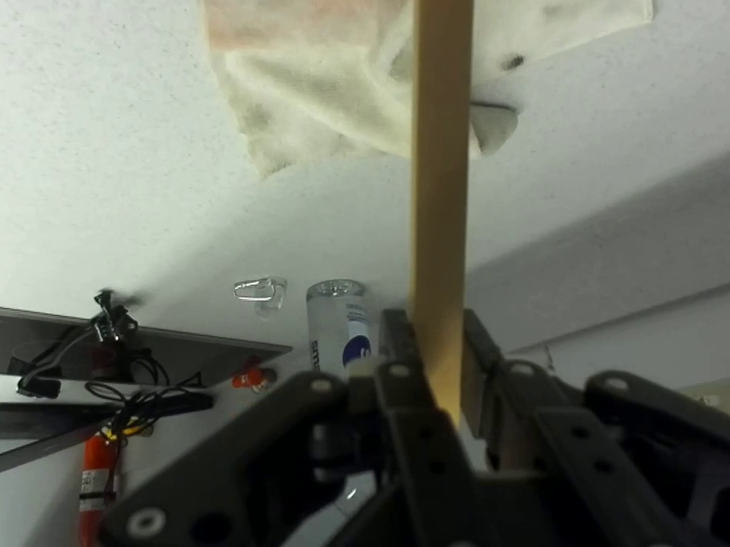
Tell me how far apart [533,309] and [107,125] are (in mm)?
495

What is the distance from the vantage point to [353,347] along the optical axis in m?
0.658

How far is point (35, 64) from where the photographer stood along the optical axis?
0.336m

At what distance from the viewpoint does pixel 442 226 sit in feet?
0.477

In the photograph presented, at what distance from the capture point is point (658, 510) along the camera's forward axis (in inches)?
3.13

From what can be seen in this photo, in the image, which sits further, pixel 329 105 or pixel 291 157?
pixel 291 157

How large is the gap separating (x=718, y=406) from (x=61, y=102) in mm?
593

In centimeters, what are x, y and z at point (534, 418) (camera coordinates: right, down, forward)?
(3.1, 2.6, 10.4)

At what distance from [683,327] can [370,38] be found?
0.418 metres

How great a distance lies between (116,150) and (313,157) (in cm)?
15.4

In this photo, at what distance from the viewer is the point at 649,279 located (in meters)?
0.581

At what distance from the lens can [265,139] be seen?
0.424 meters

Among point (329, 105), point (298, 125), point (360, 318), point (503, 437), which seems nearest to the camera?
point (503, 437)

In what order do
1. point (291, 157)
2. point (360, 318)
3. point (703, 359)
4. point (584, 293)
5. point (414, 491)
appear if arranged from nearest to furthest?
point (414, 491)
point (291, 157)
point (703, 359)
point (584, 293)
point (360, 318)

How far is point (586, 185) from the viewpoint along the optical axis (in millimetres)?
551

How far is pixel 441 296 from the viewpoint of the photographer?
14.9 centimetres

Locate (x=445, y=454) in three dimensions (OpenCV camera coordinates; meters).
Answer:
(0.013, 0.030, 0.093)

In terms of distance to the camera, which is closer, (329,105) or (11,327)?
(329,105)

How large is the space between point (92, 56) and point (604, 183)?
45.5 cm

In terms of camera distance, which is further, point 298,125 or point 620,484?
point 298,125

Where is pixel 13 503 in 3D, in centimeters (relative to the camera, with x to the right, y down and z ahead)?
(-94.9, 62.2, 143.4)

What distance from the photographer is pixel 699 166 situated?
21.13 inches

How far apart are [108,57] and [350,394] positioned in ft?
1.029
